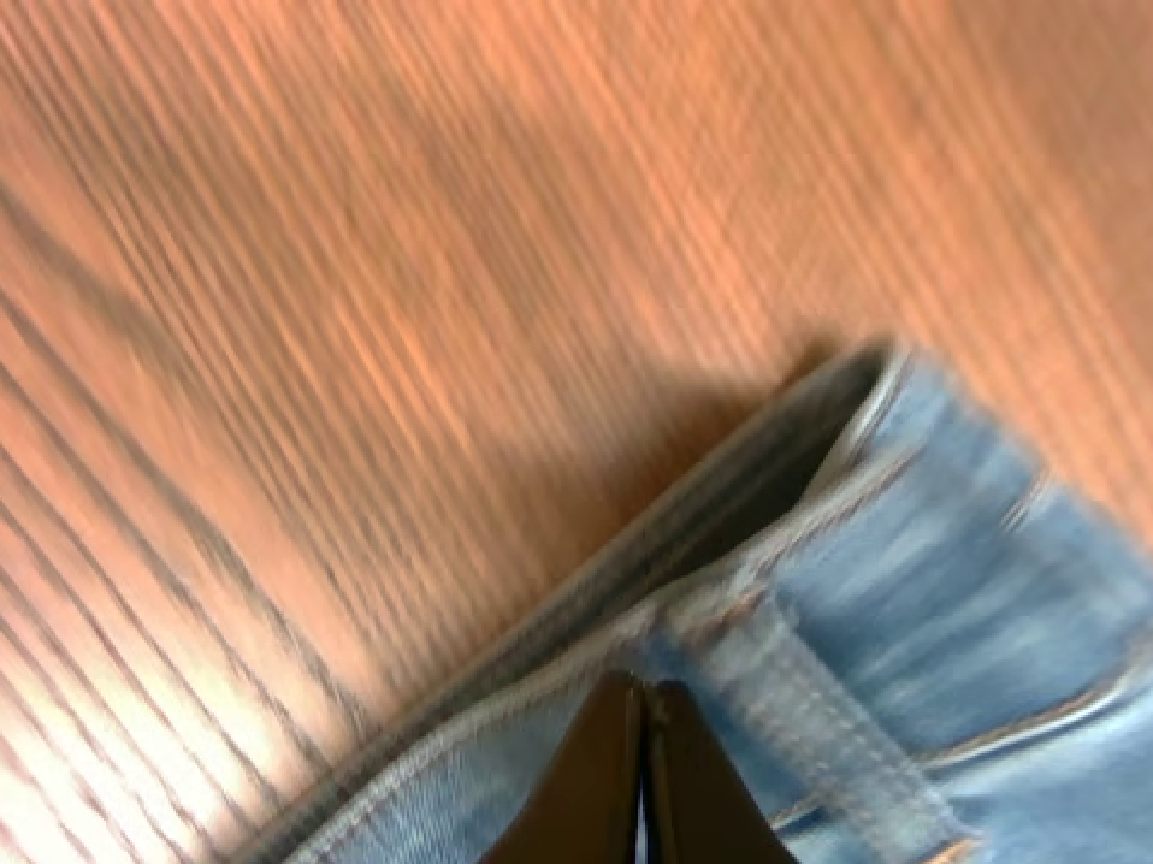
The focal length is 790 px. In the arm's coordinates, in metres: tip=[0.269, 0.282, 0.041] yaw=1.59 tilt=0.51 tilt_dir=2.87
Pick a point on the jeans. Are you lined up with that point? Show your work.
Jeans: pixel (985, 696)
Going straight down, the gripper lands at: (597, 624)
Gap right in the picture ≈ 0.078 m
Gap up in the picture ≈ -0.015 m
Picture right, in the arm's axes = (cos(yaw), sin(yaw)) = (cos(1.59), sin(1.59)) = (-0.019, 1.000)
Picture up, in the arm's axes = (-sin(yaw), cos(yaw)) = (-1.000, -0.019)
Move = gap right × picture right + gap up × picture up = 0.078 × (-0.019, 1.000) + (-0.015) × (-1.000, -0.019) = (0.014, 0.078) m
New position = tip + move = (0.269, 0.282) + (0.014, 0.078) = (0.283, 0.360) m
Distance to move = √(0.014² + 0.078²) = 0.079 m
Lined up (within 0.02 m)? 0.079 ≥ 0.02, so no
